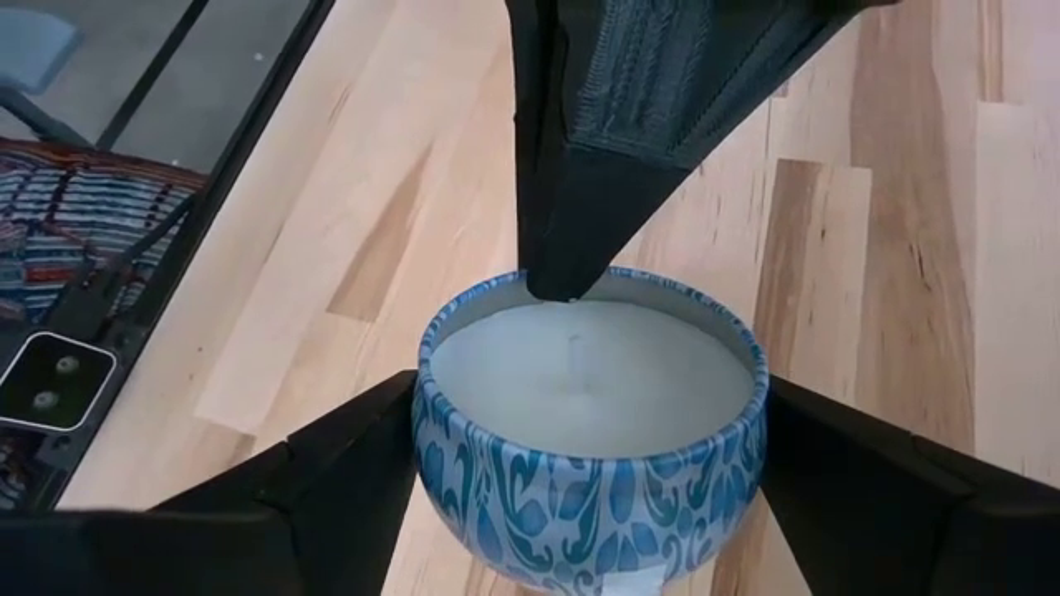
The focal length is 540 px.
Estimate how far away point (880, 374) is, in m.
0.23
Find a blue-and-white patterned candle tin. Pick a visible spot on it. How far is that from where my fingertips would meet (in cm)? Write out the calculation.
Where the fingertips would meet: pixel (592, 389), depth ≈ 10.9 cm
Blue-and-white patterned candle tin: pixel (587, 510), depth ≈ 7.4 cm
Ahead = object depth - fingertip depth = 7.4 - 10.9 = -3.5 cm
Right of the fingertips ≈ -0.4 cm
Down from the fingertips ≈ 1.1 cm
Distance = √(ahead² + right² + down²) = √((-3.5)² + (-0.4)² + 1.1²) = 3.7 cm
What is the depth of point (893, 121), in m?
0.27
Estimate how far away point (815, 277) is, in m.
0.25
